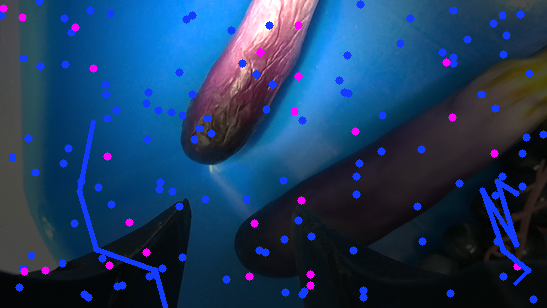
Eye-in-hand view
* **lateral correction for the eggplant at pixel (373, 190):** Right
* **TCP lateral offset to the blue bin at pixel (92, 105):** Left 2.9 inches
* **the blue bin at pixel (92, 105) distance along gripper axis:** 1.5 inches
